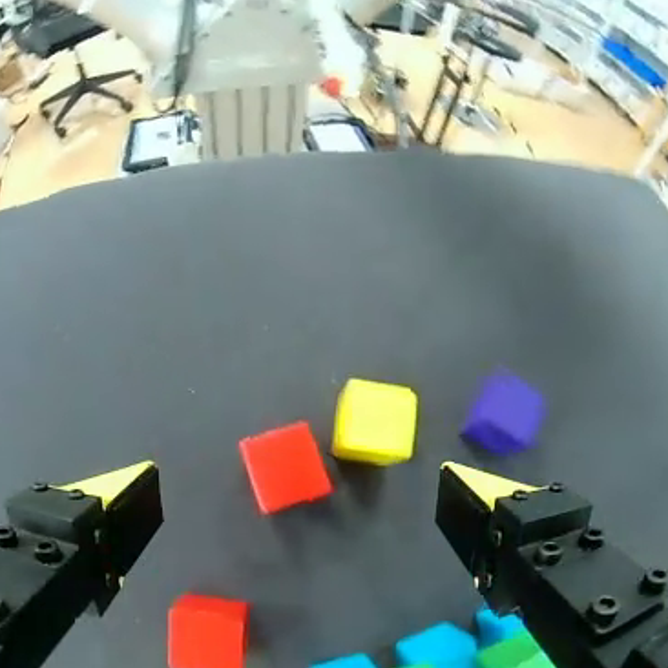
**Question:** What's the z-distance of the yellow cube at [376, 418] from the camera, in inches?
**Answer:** 6.3 inches

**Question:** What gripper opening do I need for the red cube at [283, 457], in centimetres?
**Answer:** 2.9 centimetres

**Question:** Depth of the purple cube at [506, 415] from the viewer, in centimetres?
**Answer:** 16.6 centimetres

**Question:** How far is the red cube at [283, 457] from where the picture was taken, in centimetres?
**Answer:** 15.0 centimetres

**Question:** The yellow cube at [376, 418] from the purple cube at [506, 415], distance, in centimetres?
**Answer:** 6.6 centimetres

